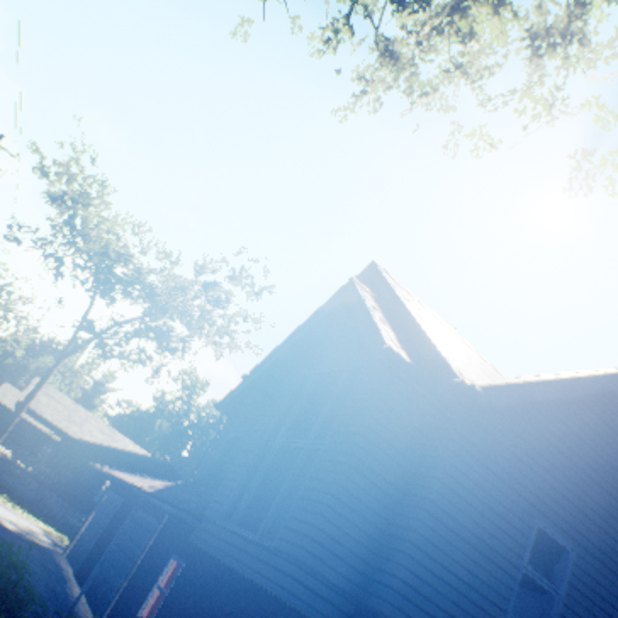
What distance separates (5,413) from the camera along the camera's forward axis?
189 feet

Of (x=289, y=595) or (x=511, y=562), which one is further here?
(x=511, y=562)

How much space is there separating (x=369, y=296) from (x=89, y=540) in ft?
55.5

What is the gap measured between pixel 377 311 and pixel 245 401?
822cm

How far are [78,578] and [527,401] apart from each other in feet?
56.4

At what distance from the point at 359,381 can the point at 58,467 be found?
38960 mm

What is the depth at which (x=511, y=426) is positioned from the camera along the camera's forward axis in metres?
9.39

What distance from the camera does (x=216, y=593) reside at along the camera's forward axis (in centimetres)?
1113

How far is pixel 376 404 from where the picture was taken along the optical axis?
28.8 feet

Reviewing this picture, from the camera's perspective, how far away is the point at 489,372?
1414 centimetres

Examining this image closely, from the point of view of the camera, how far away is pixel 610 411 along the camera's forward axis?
1072cm

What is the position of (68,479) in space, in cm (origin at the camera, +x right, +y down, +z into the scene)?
(-1546, 1085, 3422)

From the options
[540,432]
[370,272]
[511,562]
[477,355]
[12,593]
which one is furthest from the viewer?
[477,355]

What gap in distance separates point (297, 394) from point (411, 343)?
2.87 meters

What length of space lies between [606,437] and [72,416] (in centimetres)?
3458

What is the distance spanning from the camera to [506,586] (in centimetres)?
870

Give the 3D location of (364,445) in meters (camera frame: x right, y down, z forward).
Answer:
(0.82, 2.08, 8.53)

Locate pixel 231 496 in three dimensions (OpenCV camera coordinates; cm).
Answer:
(-155, 364, 1068)

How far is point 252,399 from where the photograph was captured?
17.0 meters

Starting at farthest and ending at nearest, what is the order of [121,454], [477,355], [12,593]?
1. [121,454]
2. [477,355]
3. [12,593]

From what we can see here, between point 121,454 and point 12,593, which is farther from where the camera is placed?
point 121,454

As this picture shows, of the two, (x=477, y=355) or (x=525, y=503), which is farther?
(x=477, y=355)

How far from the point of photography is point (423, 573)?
8005mm
